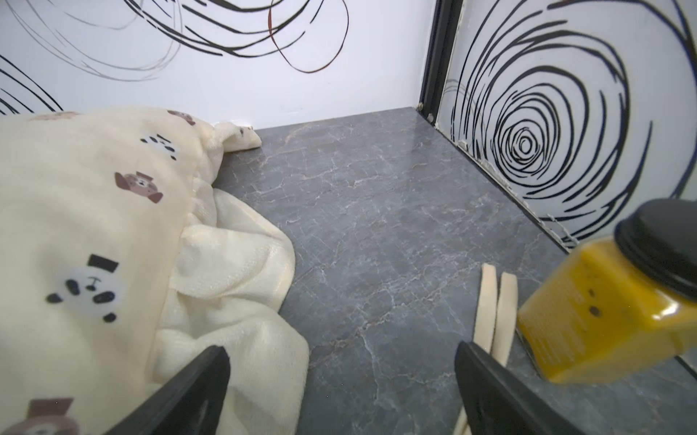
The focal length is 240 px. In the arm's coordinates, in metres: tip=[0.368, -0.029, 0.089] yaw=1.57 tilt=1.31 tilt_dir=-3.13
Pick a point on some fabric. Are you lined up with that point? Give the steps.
Fabric: pixel (146, 270)
Where the gripper would land if lowered vertically: (351, 412)
Offset right in the image: about -0.120 m
Offset up in the image: about 0.051 m
Image right, in the arm's axes = (cos(yaw), sin(yaw)) = (cos(1.57), sin(1.57)) = (0.001, 1.000)
Image up, in the arm's axes = (-sin(yaw), cos(yaw)) = (-1.000, 0.001)
Move = offset right * image right + offset up * image up = -0.120 * (0.001, 1.000) + 0.051 * (-1.000, 0.001) = (-0.051, -0.120) m
New position = tip + move = (0.368, -0.029) + (-0.051, -0.120) = (0.317, -0.149) m
Length of the move = sqrt((-0.051)^2 + (-0.120)^2) = 0.130 m
Lined up (within 0.02 m)? 0.130 >= 0.02, so no
